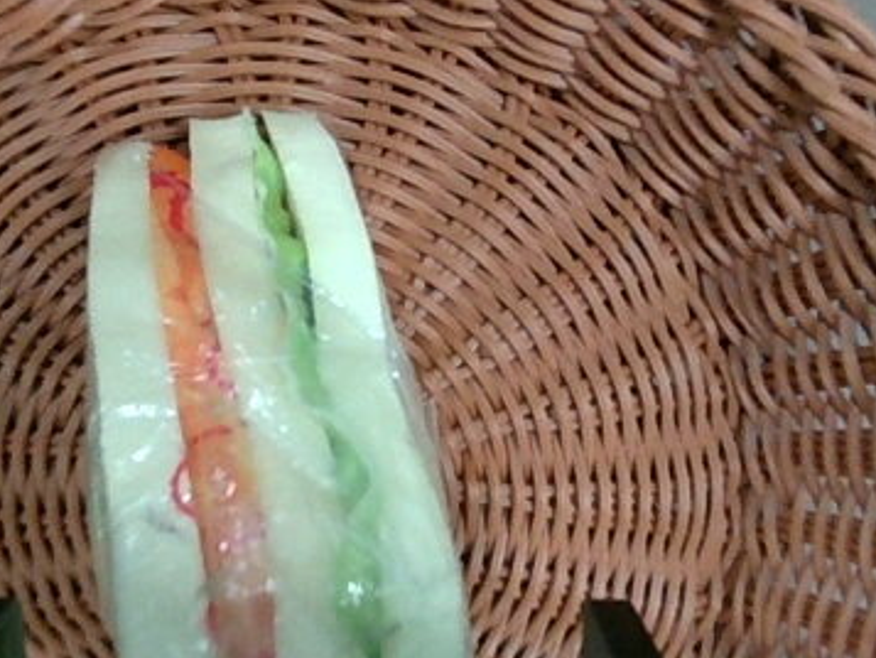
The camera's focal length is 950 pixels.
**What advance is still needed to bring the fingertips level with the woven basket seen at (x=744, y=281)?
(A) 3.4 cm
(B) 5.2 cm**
(B)

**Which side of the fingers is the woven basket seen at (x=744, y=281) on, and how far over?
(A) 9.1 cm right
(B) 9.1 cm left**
(A)

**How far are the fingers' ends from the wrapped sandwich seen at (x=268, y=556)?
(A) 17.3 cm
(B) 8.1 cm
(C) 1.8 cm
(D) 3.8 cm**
(D)

